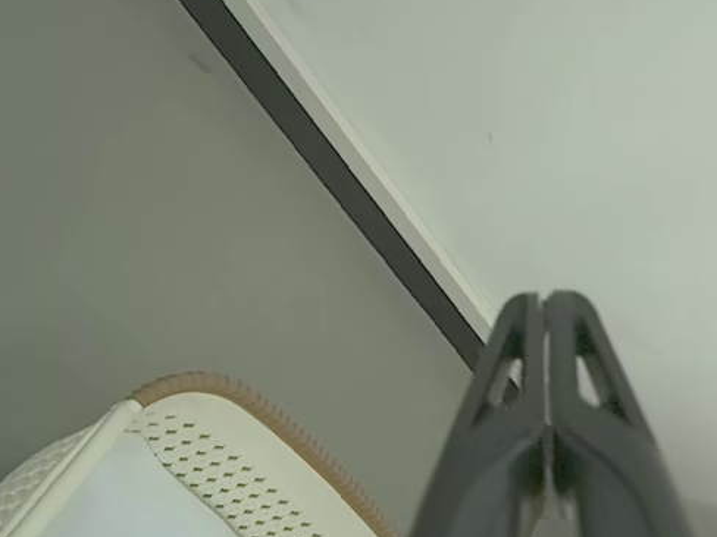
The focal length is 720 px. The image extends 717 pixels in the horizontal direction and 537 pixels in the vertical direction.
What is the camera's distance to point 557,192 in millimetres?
713

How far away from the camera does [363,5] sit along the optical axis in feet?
2.193

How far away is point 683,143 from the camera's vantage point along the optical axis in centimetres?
62.7

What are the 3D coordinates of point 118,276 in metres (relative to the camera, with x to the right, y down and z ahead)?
(-0.178, 0.005, 0.605)

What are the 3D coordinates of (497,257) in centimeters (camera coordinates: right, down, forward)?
(15.6, -1.3, 79.4)

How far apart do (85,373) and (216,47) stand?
0.355 meters

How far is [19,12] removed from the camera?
0.611 meters

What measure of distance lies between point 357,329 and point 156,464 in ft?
1.001

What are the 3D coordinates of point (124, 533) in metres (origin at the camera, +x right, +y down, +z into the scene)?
(-0.142, 0.166, 0.492)

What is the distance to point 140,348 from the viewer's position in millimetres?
600

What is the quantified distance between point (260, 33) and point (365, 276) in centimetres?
27.6

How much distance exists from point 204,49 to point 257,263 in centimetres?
21.8

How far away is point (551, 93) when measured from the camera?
0.648 metres

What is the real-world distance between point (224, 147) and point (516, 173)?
0.283m

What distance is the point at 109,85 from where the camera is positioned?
0.651 metres

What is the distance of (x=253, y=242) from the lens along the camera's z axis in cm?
71.7

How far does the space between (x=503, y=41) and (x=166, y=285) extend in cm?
35.7

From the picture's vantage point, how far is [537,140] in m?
0.686
